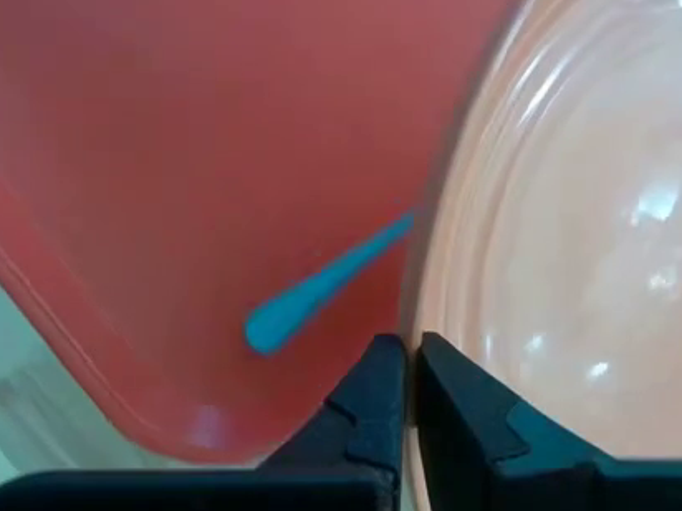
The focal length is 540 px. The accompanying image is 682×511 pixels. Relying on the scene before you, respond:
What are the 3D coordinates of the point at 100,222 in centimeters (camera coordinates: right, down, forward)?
(-11.7, -1.6, 26.3)

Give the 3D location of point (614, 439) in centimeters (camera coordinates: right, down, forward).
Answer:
(7.9, 5.3, 15.0)

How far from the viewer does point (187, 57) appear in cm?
27.6

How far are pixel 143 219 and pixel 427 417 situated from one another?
216mm

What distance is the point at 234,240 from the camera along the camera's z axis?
0.891 feet

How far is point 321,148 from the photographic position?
282 millimetres

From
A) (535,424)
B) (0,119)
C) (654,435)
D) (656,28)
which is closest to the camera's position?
(535,424)

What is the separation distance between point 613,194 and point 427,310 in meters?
0.063

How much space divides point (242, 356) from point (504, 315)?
0.549 feet

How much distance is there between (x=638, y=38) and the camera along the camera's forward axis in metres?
0.126

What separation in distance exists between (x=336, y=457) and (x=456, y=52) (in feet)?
0.929

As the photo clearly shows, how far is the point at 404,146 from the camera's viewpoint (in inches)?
11.39

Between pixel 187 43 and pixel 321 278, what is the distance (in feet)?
0.453

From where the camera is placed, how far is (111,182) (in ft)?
0.871

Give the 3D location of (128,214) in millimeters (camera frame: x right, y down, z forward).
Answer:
(-104, -20, 265)

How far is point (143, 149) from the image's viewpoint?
0.882ft

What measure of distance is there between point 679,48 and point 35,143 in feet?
0.871

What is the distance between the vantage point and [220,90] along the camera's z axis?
0.909 feet

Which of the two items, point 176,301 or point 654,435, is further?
point 176,301

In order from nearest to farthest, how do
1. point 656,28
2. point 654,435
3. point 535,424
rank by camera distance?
point 535,424 < point 656,28 < point 654,435

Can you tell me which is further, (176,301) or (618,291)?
(176,301)

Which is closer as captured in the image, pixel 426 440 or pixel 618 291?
pixel 426 440

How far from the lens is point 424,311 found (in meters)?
0.108
